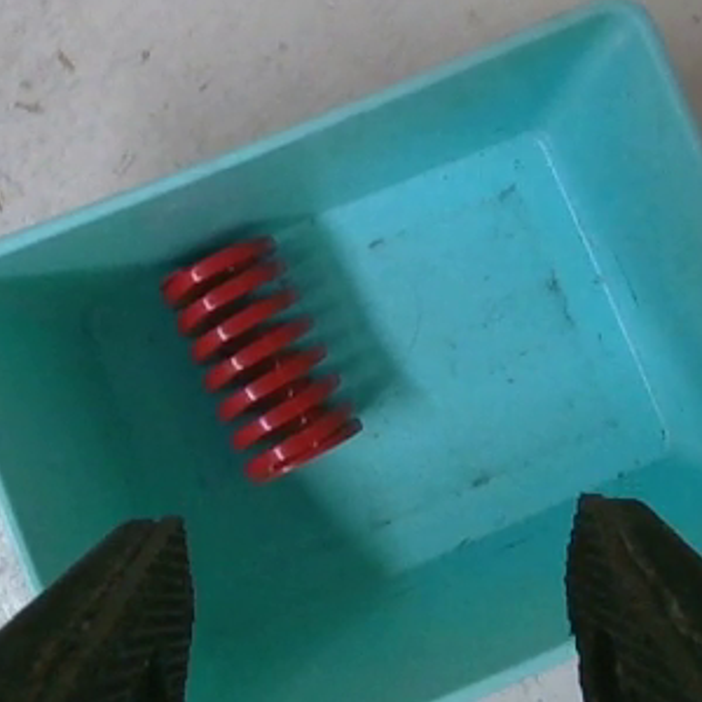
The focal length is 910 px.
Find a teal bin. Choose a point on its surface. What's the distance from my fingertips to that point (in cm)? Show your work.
Where the fingertips would meet: pixel (367, 553), depth ≈ 9.6 cm
Teal bin: pixel (513, 249), depth ≈ 23.4 cm
Ahead = object depth − fingertip depth = 23.4 − 9.6 = 13.8 cm
Right of the fingertips ≈ 3.9 cm
Down from the fingertips ≈ -3.1 cm
Distance = √(ahead² + right² + down²) = √(13.8² + 3.9² + (-3.1)²) = 14.7 cm
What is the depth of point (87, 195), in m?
0.235
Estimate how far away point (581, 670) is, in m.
0.093
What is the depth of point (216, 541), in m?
0.226
